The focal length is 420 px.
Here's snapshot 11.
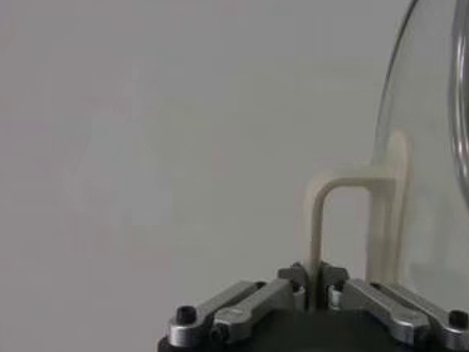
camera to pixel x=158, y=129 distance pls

54.4 cm

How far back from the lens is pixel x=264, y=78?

50.4 cm

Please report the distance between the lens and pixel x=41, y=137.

58.0 cm

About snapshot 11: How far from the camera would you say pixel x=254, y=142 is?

53.1 cm

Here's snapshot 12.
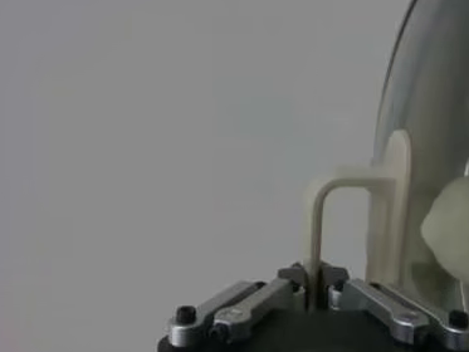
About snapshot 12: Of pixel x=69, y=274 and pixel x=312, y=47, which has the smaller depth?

pixel x=312, y=47

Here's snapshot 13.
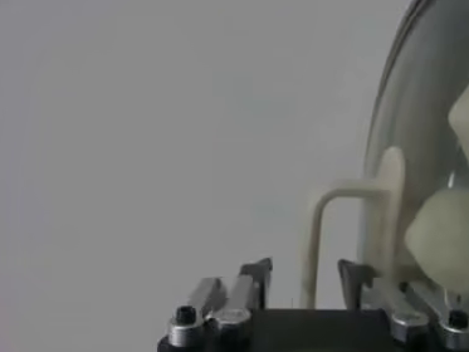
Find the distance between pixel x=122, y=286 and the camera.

53.4 cm

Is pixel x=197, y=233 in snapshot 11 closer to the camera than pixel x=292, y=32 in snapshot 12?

no

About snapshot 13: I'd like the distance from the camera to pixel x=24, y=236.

54.0 cm

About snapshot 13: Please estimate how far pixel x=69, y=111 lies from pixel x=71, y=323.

26.1 cm

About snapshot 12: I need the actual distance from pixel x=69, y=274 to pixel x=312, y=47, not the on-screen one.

39.4 cm

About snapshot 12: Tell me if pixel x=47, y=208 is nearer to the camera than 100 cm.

yes

